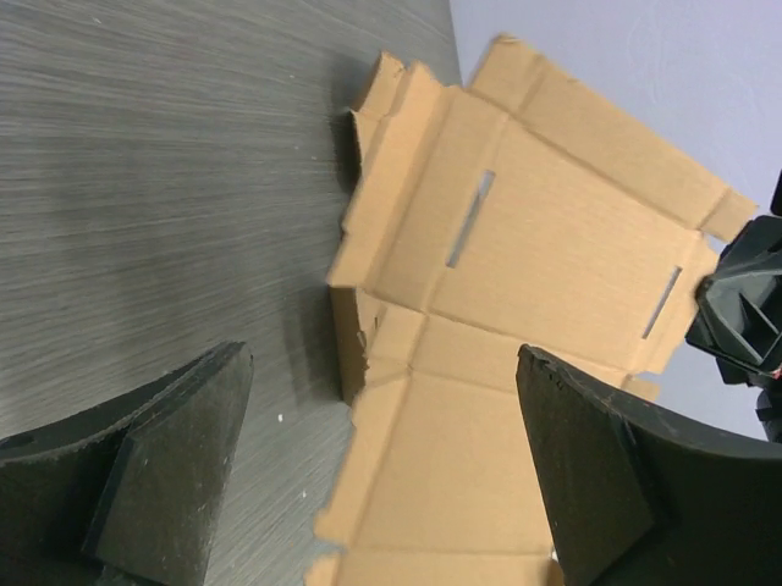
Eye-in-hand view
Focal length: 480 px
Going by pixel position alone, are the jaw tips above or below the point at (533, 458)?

In the frame, the jaw tips are above the point at (533, 458).

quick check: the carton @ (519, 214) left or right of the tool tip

Hmm, right.

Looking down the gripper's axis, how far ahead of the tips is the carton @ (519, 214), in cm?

Still 7.1 cm.

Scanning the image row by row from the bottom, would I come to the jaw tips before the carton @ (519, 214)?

Yes.

